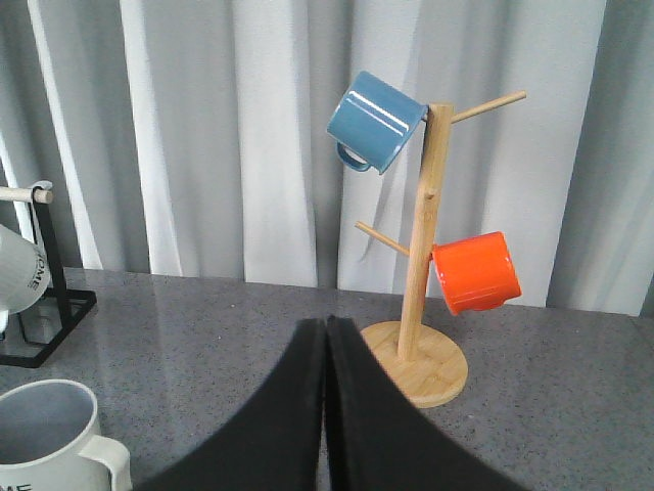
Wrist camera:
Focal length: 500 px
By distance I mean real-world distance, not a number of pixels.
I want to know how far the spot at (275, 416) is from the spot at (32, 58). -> The Euclidean distance from the spot at (275, 416) to the spot at (32, 58) measures 695 millimeters.
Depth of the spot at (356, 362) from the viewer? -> The spot at (356, 362) lies at roughly 89 millimeters from the camera.
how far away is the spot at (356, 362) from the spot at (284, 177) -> The vector from the spot at (284, 177) to the spot at (356, 362) has a length of 561 millimeters.
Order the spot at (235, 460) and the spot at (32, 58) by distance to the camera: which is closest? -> Out of the spot at (235, 460) and the spot at (32, 58), closest to the camera is the spot at (235, 460).
